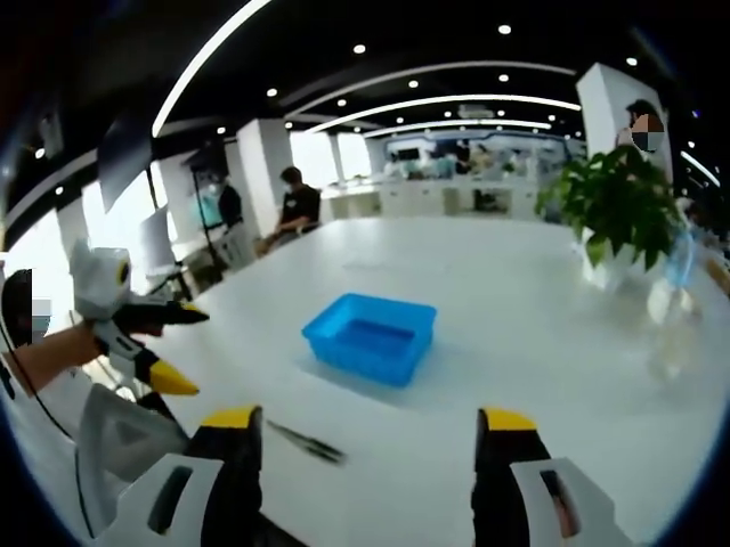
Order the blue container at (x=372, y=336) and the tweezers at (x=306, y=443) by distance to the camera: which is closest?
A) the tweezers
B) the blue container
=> A)
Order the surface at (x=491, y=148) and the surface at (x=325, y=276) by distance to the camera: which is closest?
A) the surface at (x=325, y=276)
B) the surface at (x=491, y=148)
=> A)
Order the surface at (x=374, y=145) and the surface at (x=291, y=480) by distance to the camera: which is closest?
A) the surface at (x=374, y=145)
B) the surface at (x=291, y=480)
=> B)
